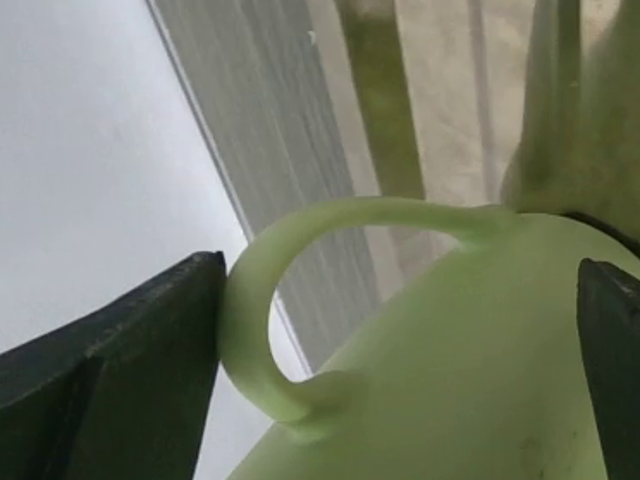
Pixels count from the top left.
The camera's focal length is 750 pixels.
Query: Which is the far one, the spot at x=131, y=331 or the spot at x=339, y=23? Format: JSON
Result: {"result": "spot at x=339, y=23"}
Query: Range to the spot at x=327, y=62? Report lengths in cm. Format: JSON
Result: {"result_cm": 19.3}
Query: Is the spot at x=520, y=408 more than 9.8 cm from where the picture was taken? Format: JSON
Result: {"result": true}
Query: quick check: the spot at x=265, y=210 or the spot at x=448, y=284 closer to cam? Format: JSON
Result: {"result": "spot at x=448, y=284"}
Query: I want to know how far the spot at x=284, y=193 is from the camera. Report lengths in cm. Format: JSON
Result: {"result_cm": 28.0}
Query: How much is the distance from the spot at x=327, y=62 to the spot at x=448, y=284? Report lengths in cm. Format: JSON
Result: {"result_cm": 7.2}
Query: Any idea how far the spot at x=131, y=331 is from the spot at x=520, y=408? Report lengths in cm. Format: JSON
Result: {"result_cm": 7.2}
